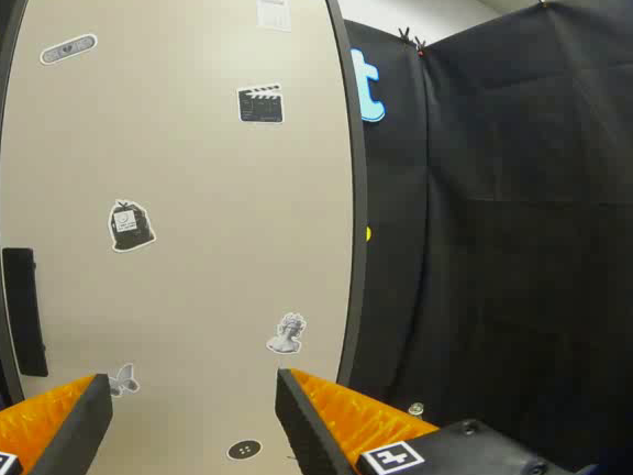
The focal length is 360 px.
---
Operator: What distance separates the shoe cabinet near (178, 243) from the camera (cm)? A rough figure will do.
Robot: 28 cm
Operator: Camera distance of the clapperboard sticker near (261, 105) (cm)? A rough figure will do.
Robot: 31 cm
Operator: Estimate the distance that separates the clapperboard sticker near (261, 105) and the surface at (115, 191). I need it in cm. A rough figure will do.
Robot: 16 cm
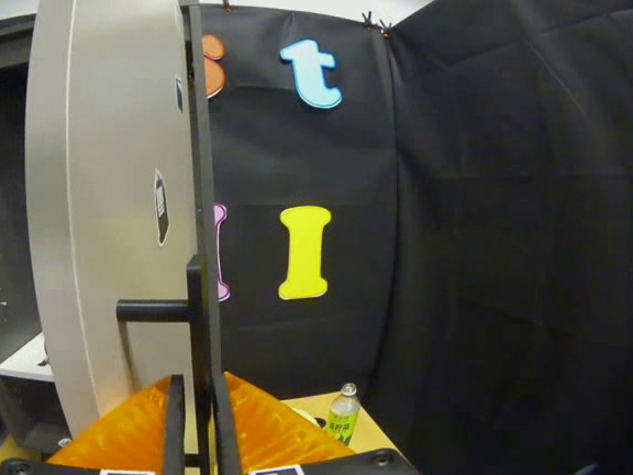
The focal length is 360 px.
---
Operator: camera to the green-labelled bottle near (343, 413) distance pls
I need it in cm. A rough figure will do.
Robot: 63 cm
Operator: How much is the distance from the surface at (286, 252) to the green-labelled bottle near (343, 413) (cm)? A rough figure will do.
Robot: 54 cm
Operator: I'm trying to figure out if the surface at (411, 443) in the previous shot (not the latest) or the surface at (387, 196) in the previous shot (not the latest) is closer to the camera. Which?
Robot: the surface at (411, 443) in the previous shot (not the latest)
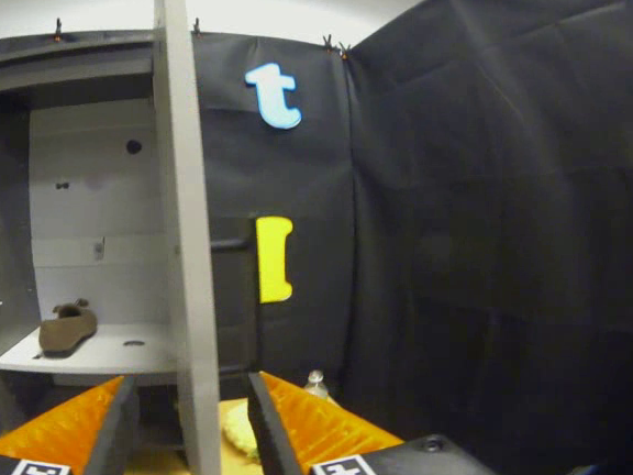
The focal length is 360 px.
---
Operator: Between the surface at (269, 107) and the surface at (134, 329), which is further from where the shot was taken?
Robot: the surface at (269, 107)
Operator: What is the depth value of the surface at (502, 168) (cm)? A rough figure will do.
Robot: 79 cm
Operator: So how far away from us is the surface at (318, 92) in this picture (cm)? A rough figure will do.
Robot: 119 cm
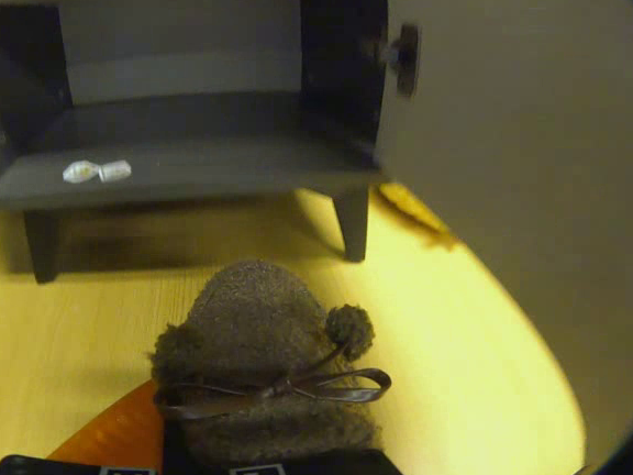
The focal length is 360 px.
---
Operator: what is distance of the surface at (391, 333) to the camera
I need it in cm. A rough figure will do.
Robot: 32 cm
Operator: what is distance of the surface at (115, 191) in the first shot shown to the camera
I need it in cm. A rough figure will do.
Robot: 25 cm
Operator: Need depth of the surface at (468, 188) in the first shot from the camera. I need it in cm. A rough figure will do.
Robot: 104 cm
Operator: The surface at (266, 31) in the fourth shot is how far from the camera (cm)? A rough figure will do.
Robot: 43 cm
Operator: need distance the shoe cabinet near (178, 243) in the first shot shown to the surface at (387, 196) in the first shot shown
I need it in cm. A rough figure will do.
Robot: 93 cm
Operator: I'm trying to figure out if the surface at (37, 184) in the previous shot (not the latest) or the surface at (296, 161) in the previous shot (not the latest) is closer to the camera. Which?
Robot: the surface at (37, 184) in the previous shot (not the latest)
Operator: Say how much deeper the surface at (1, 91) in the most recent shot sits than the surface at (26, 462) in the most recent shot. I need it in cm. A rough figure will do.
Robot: 16 cm
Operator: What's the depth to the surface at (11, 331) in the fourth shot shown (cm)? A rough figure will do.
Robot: 23 cm
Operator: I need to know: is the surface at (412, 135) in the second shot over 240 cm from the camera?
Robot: no
